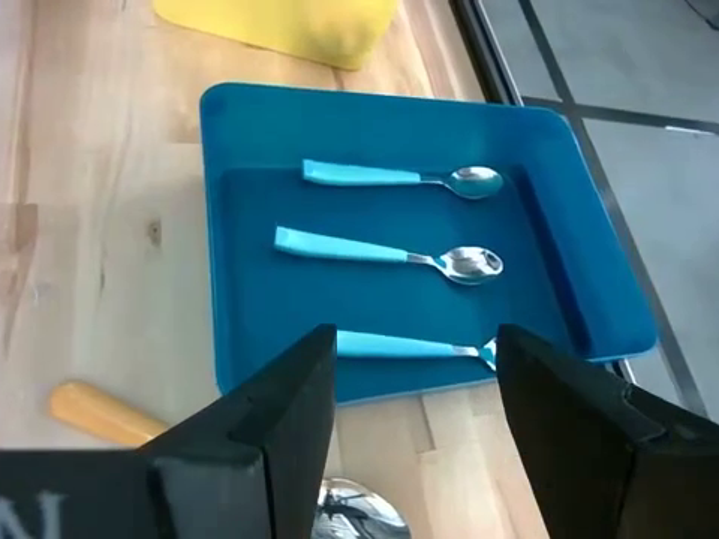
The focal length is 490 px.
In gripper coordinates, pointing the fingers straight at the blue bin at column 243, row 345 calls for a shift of 9.1 cm left and 8.6 cm down.
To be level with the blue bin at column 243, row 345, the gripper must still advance 15.0 cm.
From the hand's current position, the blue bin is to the left.
